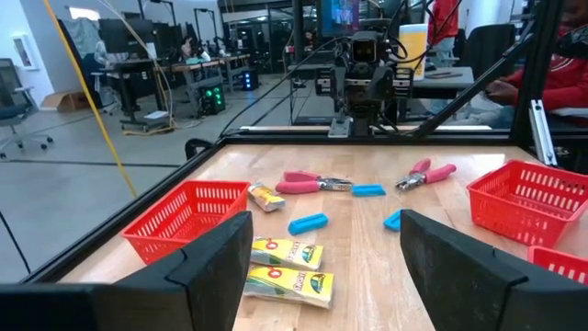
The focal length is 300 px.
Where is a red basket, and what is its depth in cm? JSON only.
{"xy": [200, 202], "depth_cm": 46.6}
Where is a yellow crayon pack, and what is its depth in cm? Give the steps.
Pixel: (274, 283)
Endpoints: (287, 300), (290, 269)
Size in pixels = sqrt((290 - 287)^2 + (300 - 269)^2) = 31 px
Real size ≈ 3.1 cm
Depth = focal length * real size / size in pixels = 300 * 3.1 / 31 = 30.0 cm
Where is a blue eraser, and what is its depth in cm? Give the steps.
Pixel: (313, 222)
Endpoints: (288, 229), (327, 218)
Size in pixels = sqrt((327 - 288)^2 + (229 - 218)^2) = 41 px
Real size ≈ 5.8 cm
Depth = focal length * real size / size in pixels = 300 * 5.8 / 41 = 42.4 cm
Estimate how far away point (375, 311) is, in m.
0.29
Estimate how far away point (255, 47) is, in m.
4.70
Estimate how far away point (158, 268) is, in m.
0.07
